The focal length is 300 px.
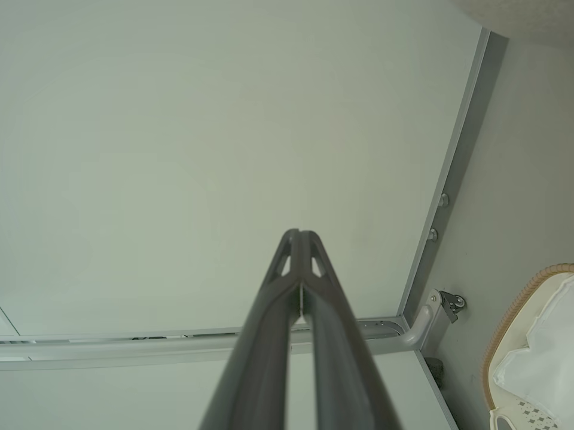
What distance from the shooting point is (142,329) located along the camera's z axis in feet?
2.89

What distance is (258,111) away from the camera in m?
0.60

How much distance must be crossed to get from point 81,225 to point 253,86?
50.8 centimetres

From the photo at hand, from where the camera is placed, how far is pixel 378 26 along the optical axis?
0.53m

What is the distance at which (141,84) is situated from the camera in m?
0.55

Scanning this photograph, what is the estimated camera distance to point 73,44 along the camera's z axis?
1.648ft

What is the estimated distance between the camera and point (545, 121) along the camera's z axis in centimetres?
50.0

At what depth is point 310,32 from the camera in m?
0.53

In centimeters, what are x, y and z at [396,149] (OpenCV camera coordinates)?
(24.9, -15.0, 65.8)

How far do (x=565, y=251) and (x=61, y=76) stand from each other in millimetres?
938

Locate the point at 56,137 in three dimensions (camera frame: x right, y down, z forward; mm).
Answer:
(-459, -155, 573)

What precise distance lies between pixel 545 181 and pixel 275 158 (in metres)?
0.51

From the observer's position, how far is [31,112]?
1.792ft

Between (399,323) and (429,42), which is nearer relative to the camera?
(429,42)

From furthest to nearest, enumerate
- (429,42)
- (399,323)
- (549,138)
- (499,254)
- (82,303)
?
(399,323), (82,303), (499,254), (429,42), (549,138)

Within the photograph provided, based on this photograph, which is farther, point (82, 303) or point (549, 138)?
point (82, 303)

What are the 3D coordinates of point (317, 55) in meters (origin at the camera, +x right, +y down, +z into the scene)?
(0.059, -0.305, 0.553)

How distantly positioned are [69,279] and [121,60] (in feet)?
1.87

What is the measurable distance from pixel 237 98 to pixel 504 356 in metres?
0.65

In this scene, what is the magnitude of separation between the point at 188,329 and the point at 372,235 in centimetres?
61.5

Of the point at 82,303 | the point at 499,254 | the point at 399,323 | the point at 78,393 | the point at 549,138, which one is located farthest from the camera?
the point at 399,323

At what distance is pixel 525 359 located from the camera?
0.43 m
